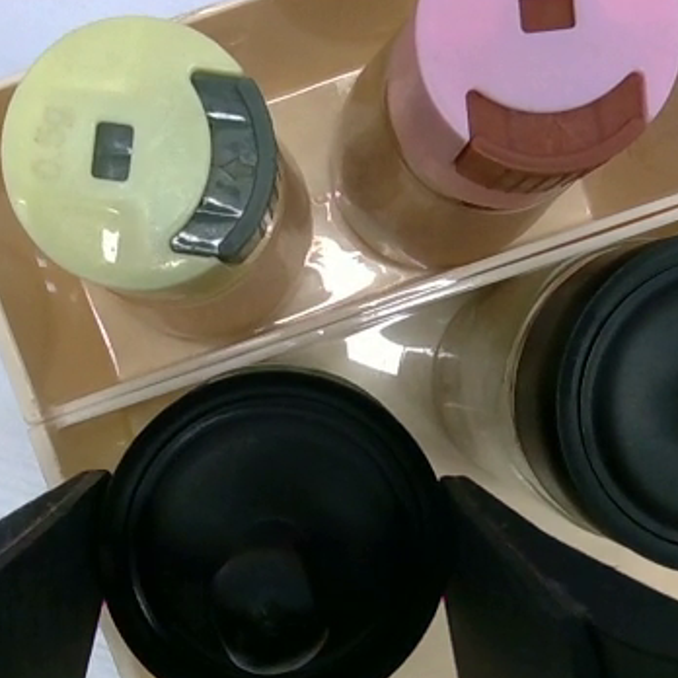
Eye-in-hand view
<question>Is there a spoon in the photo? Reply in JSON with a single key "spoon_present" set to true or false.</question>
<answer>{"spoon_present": false}</answer>
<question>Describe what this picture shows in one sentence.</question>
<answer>Seen from above, several containers with coloured or black lids stand in clear-edged trays, with dark gripper fingers reaching in at the bottom.</answer>
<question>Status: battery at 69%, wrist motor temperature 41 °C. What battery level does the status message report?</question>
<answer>69%</answer>
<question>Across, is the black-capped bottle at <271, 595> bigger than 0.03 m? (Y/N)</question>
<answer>Y</answer>
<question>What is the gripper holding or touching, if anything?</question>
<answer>The gripper's fingers are on either side of a round black lid and seem to be touching it.</answer>
